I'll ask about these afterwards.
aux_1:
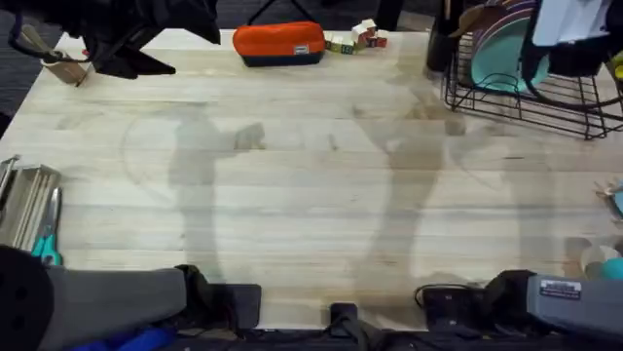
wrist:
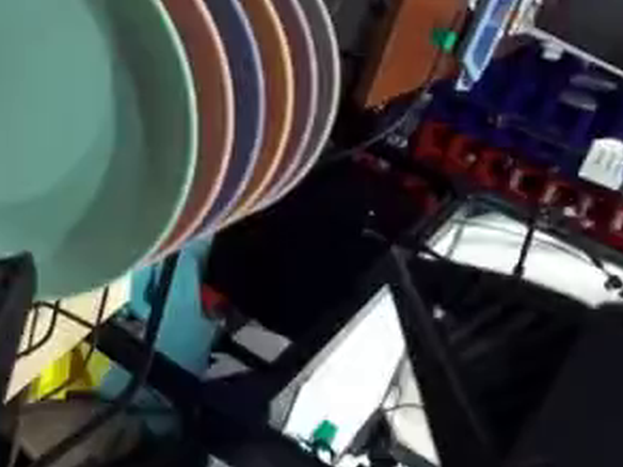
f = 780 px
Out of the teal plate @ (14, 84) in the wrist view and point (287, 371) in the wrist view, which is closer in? The teal plate @ (14, 84) in the wrist view.
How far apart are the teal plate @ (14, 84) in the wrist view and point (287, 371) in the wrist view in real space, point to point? About 4.7 feet.
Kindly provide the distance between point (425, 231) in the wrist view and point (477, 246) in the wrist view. About 1.8 feet.
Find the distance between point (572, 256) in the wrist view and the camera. About 9.0 feet.
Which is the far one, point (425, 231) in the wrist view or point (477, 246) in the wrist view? Point (477, 246) in the wrist view.
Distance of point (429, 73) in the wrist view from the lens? About 5.4 feet.
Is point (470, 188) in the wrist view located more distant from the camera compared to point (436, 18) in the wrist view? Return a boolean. True
